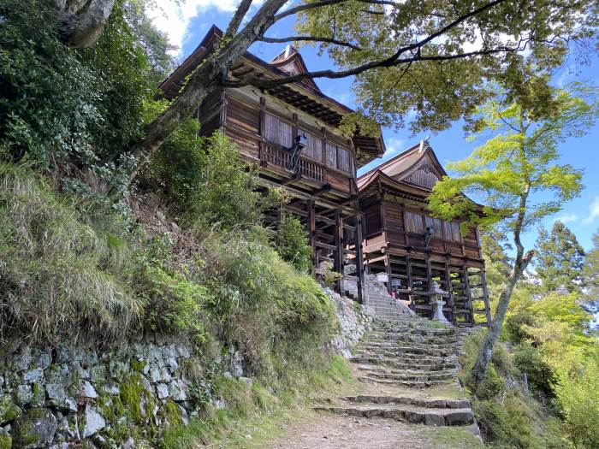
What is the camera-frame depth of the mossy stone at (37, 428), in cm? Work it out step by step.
Edges: (12, 428), (57, 428)
True size parallel to the image plane ≈ 32.4 cm
Size in pixels = 57 − 12 = 45 px
Focal length ≈ 350 px
Distance = focal length × true size / size in pixels = 350 × 32.4 / 45 = 252.0 cm
